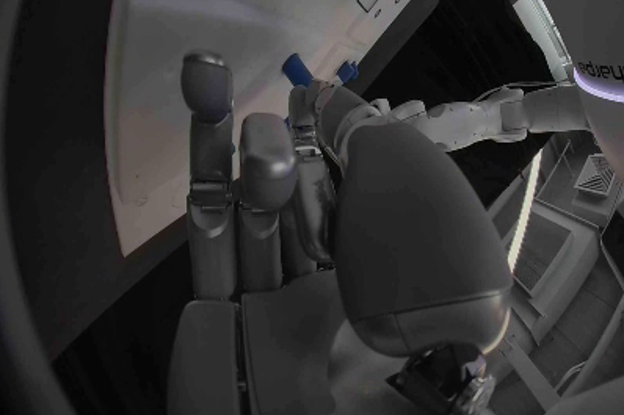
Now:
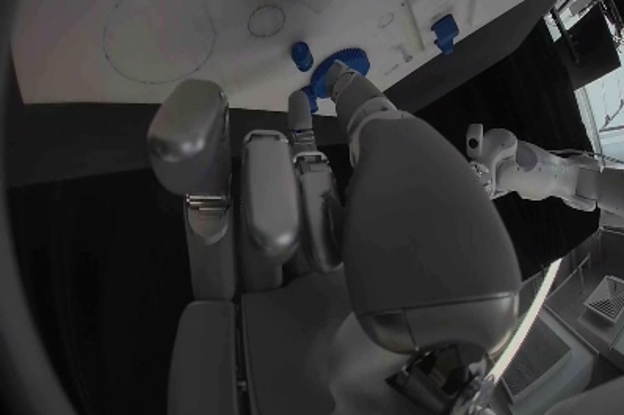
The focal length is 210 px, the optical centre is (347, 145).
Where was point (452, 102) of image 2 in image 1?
[400, 59]
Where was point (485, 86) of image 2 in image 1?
[427, 33]
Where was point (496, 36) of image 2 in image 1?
[405, 20]
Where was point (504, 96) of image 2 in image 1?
[446, 35]
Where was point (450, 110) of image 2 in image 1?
[400, 66]
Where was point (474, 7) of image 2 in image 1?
[363, 42]
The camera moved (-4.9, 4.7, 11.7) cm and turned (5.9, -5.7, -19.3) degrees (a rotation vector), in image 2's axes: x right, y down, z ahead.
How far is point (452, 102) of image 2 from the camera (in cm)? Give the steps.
Match in image 1: (400, 59)
Lens distortion: too large to triangulate
Depth ~ 112.2 cm
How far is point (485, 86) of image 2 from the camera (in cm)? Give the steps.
Match in image 1: (427, 33)
Lens distortion: too large to triangulate
Depth ~ 106.1 cm
